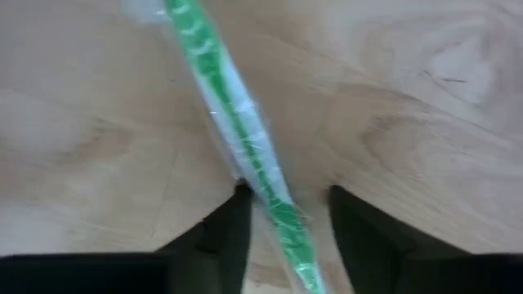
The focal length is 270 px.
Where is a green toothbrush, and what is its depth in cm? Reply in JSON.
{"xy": [237, 140], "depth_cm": 9.7}
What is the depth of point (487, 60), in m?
0.084
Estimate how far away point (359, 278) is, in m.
0.080
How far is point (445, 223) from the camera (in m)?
0.108
